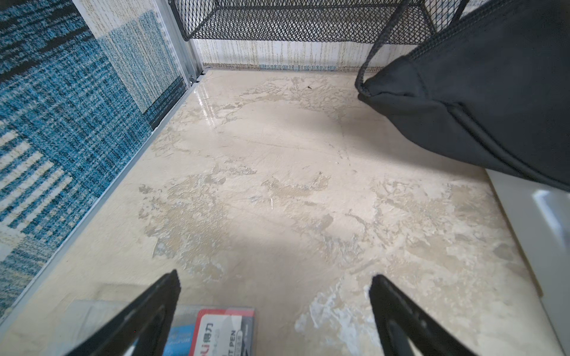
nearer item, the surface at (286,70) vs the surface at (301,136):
The surface at (301,136)
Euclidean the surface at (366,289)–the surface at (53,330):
23.5 cm
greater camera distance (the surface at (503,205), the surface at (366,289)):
The surface at (503,205)
